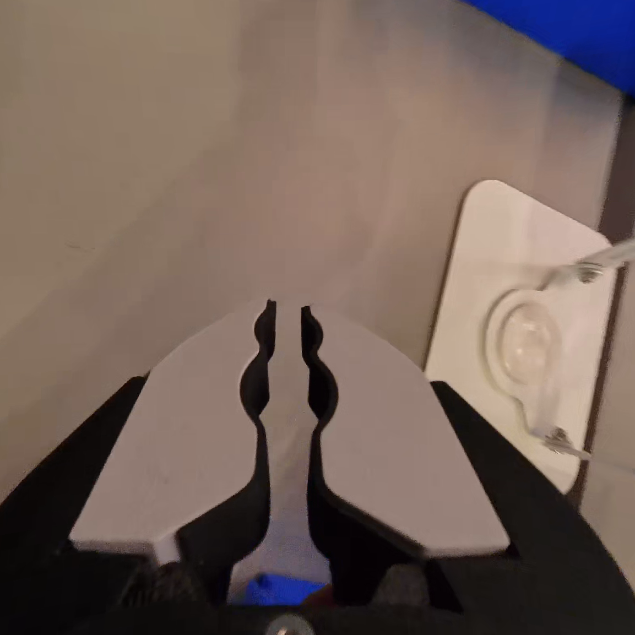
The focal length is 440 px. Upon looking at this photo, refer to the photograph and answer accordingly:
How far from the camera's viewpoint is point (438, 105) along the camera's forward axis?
340 millimetres

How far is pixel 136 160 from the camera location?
0.25 metres

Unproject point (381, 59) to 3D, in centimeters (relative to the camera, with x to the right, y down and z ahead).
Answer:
(4.3, -17.9, 32.1)

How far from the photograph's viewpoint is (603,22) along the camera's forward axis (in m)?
0.35

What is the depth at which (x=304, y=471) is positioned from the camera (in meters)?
0.28

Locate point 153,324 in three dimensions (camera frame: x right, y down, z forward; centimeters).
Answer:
(-9.6, 0.5, 25.0)

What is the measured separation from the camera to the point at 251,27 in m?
0.28

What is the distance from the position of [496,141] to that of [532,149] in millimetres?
38

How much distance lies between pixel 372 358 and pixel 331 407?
17 millimetres

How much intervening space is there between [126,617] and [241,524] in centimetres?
2.2

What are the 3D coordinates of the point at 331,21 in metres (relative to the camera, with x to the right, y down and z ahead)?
(0.008, -0.196, 0.306)

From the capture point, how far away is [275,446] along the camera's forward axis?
27.7 cm

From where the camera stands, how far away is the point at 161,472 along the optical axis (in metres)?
0.07

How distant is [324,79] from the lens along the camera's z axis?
0.991 ft

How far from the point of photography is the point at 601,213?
1.341 ft
